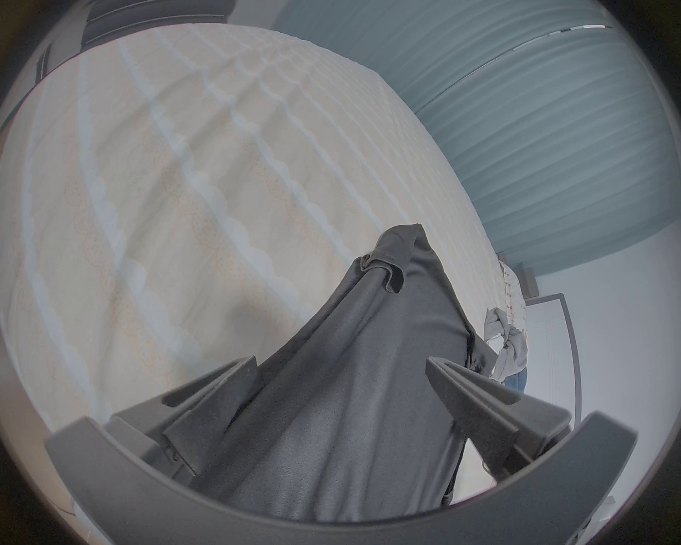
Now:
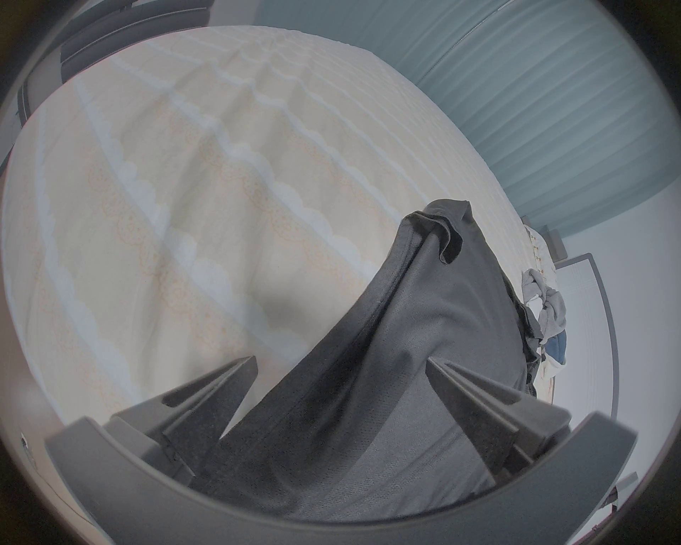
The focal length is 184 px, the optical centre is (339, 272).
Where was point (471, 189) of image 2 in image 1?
[444, 225]
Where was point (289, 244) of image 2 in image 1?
[229, 283]
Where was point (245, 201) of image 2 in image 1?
[193, 237]
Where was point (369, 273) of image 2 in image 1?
[305, 315]
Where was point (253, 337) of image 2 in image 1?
[185, 365]
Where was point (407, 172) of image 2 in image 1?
[373, 209]
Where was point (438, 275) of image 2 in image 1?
[382, 319]
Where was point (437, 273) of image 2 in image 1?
[381, 317]
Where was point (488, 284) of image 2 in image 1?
[443, 325]
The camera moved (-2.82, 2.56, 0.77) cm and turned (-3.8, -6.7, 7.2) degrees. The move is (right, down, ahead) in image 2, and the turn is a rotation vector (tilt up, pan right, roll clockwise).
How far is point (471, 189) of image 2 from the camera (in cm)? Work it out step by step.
Match in image 1: (444, 225)
Lens distortion: too large to triangulate
Depth ≈ 35.6 cm
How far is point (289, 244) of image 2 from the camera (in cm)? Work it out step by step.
Match in image 1: (229, 283)
Lens distortion: too large to triangulate
Depth ≈ 11.2 cm
